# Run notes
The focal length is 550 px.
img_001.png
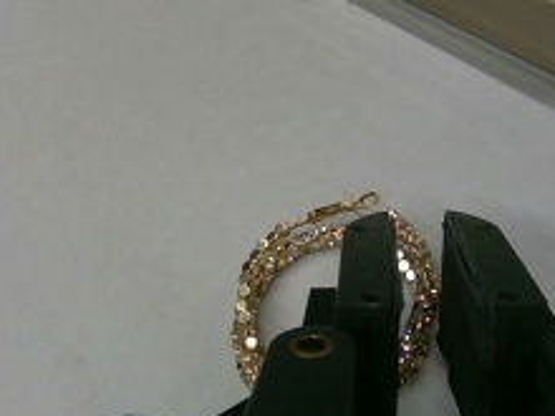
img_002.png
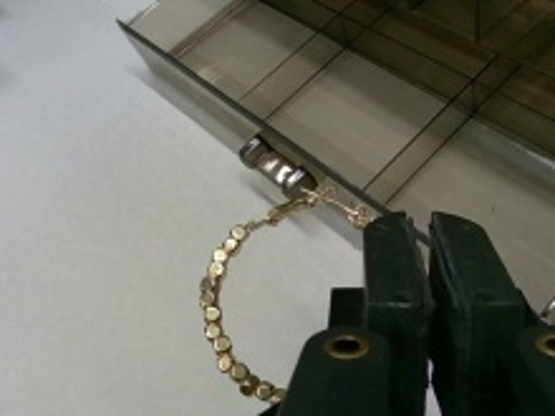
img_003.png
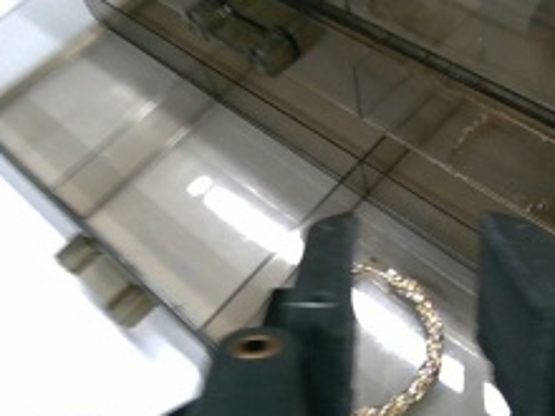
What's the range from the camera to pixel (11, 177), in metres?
Roughly 0.215 metres.

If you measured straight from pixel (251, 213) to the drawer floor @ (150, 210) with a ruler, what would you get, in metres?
Straight line: 0.035 metres.

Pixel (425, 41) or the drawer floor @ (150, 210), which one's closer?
It looks like pixel (425, 41) is nearer.

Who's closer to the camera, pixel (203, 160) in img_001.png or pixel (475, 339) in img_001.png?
Going with pixel (475, 339) in img_001.png.

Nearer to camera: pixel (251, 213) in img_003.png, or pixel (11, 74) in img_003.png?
Pixel (251, 213) in img_003.png.

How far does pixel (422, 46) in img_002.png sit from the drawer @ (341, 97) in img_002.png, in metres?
Best guess: 0.044 metres.

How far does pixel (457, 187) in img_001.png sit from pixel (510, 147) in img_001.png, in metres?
Just about 0.016 metres.

